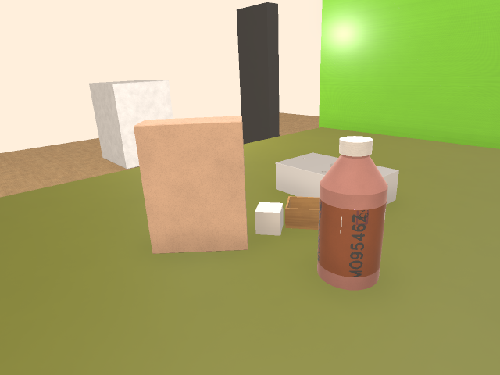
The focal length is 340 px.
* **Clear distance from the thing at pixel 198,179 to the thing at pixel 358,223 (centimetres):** 9
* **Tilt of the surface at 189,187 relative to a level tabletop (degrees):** 90
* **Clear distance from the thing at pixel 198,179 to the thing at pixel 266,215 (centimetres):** 1
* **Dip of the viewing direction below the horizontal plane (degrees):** 19
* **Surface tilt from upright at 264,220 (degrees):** 0
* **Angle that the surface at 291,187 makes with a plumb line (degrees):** 0
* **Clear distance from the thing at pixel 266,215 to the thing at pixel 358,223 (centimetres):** 8
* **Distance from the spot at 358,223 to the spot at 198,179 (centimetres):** 18
